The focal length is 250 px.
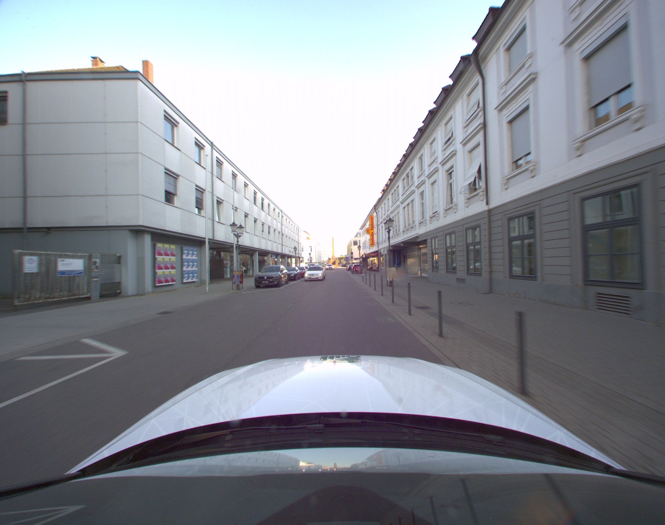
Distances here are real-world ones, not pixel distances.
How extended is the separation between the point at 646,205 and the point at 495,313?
3968mm

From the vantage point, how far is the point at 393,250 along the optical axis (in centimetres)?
3473

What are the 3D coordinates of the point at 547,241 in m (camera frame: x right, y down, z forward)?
(7.00, -0.65, 8.27)

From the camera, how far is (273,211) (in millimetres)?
40063

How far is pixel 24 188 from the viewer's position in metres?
13.0

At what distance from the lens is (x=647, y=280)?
563 centimetres

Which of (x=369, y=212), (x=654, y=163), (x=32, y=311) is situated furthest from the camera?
(x=369, y=212)

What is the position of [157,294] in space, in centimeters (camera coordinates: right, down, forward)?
(-995, 184, 1381)

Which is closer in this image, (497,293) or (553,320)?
(553,320)

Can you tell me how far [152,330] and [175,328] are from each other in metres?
0.49

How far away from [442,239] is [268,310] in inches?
505

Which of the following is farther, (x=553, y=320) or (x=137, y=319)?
(x=137, y=319)

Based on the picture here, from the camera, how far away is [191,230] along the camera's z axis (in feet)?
57.1

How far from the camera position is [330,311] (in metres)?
8.01

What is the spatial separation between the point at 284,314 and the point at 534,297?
28.7 ft

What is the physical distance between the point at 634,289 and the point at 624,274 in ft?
4.92

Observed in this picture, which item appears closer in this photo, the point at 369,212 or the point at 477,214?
the point at 477,214

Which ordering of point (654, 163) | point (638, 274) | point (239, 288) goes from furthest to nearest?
point (239, 288) → point (638, 274) → point (654, 163)

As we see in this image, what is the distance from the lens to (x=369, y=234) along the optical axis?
54904 mm

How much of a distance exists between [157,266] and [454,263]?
18556 mm

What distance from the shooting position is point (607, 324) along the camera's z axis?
18.0 feet

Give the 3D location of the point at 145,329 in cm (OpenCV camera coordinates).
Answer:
(-485, 170, 630)

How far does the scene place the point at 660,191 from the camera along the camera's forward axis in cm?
535
